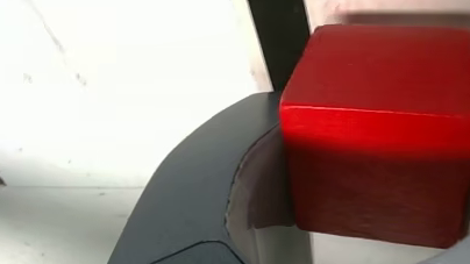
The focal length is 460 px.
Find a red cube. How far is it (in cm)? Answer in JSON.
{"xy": [384, 132], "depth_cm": 9.2}
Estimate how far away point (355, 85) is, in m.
0.098
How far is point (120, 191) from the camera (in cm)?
22.0
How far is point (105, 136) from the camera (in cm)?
19.7
